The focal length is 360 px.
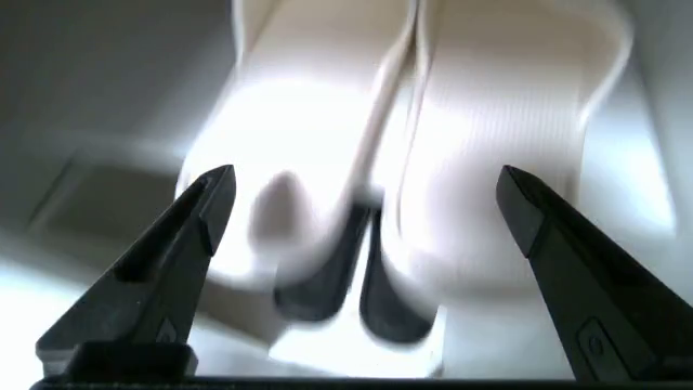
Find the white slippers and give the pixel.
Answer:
(324, 141)

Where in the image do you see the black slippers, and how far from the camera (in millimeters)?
(337,287), 414 millimeters

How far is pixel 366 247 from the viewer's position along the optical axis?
17.42 inches
